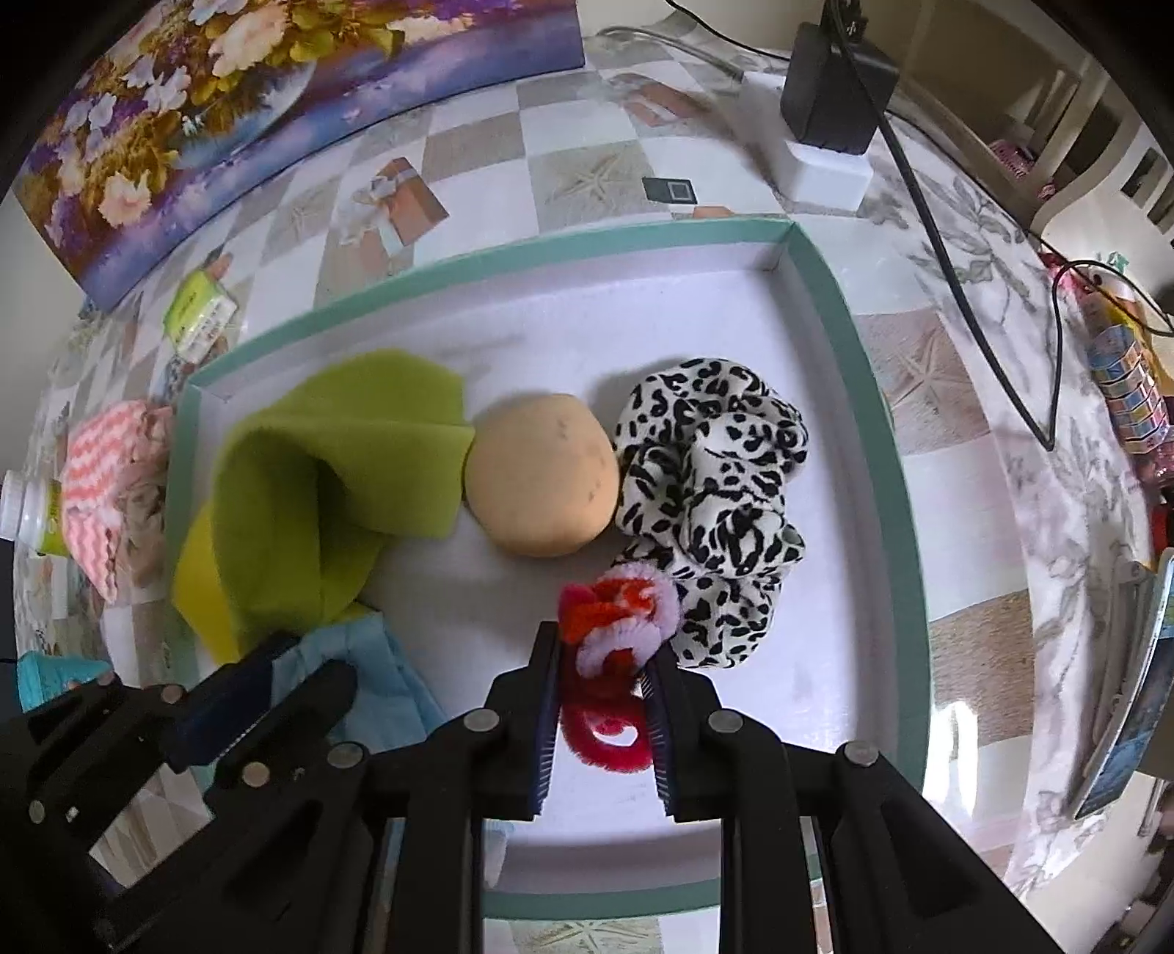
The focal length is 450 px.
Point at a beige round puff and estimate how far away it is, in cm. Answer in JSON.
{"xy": [541, 474], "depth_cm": 13.0}
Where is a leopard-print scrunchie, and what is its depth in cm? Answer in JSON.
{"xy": [712, 478], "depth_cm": 11.0}
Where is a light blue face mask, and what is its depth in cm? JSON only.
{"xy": [375, 661], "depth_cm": 11.6}
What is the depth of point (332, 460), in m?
0.11
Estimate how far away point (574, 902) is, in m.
0.11
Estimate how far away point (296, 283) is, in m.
0.19
